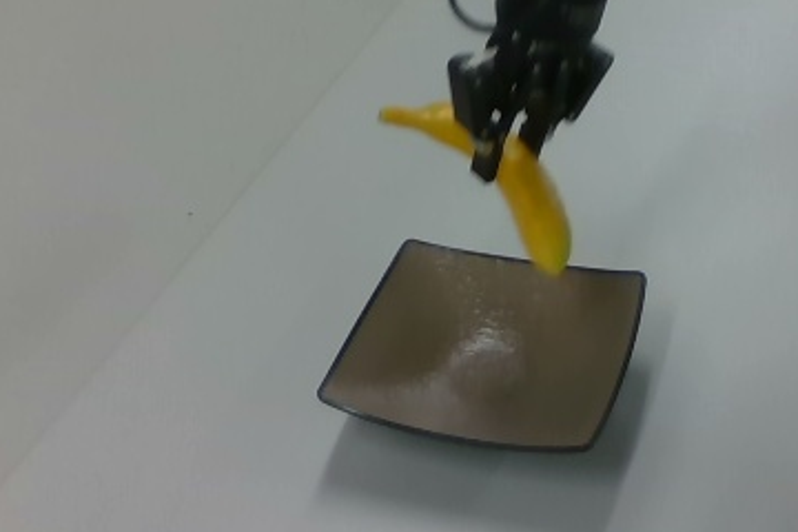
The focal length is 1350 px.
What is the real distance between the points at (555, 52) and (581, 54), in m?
0.027
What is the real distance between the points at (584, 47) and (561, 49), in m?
0.021
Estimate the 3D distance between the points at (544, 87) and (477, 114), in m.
0.058
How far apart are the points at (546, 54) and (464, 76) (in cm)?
6.5
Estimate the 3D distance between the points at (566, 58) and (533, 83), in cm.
3.0
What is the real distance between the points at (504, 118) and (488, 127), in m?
0.013
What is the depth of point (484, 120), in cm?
94.3
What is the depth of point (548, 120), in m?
0.983
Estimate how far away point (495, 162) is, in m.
0.979
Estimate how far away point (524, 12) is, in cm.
89.9
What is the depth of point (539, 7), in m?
0.892
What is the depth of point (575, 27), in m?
0.902
